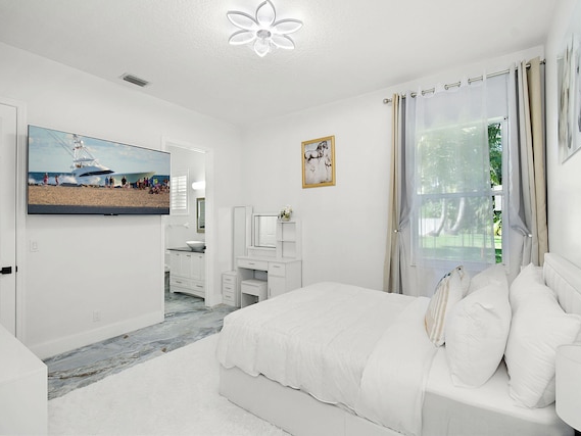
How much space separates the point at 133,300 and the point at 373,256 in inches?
114

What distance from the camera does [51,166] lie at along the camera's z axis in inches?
113

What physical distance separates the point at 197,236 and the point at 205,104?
2.91 metres

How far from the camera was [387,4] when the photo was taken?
89.2 inches

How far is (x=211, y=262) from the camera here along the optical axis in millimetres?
4659

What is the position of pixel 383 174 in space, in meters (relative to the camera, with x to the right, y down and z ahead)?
(1.10, -0.52, 3.73)

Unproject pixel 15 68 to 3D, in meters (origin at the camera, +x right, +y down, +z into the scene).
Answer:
(-2.46, -1.33, 2.74)

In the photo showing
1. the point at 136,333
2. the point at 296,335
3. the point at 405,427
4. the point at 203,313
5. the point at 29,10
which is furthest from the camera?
the point at 203,313

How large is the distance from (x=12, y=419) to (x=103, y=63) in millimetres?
2975

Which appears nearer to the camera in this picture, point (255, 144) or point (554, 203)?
point (554, 203)

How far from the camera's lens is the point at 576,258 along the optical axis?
5.49 ft

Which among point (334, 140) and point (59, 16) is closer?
point (59, 16)

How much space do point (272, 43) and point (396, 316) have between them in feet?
7.87

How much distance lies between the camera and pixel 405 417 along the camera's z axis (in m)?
1.40

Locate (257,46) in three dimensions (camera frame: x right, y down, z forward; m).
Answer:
(-0.26, -1.35, 2.46)

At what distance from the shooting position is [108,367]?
2737 millimetres

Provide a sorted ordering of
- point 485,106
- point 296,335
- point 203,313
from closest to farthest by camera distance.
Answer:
point 296,335 → point 485,106 → point 203,313

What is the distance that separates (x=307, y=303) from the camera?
8.27 feet

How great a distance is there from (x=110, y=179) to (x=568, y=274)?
3766mm

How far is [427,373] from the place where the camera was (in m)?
1.46

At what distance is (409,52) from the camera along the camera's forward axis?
9.62 ft

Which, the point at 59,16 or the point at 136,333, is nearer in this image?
the point at 59,16

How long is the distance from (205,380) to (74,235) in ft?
6.57
